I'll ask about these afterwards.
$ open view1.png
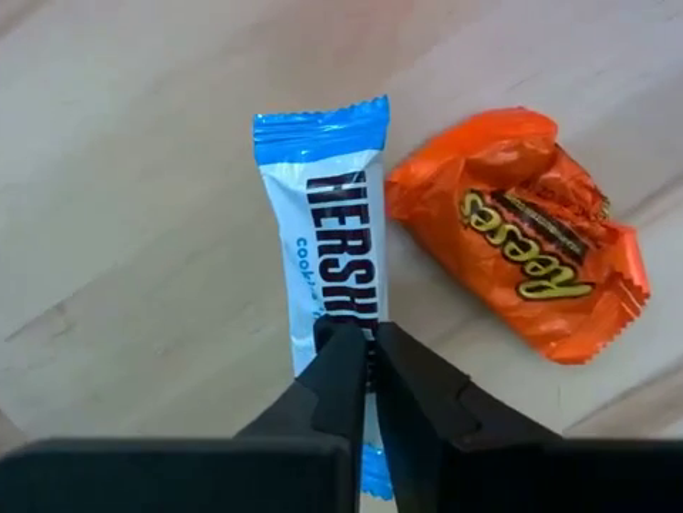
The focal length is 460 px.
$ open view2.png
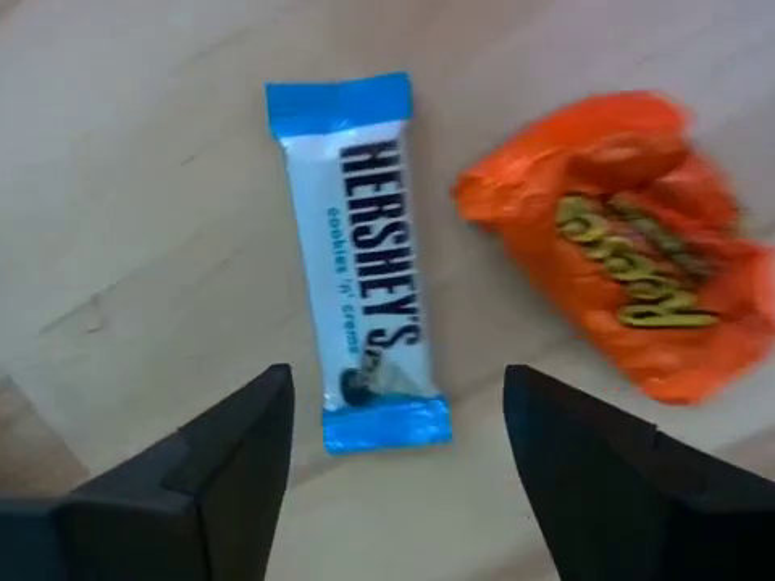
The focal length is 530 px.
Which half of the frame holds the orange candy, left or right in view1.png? right
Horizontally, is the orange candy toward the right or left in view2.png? right
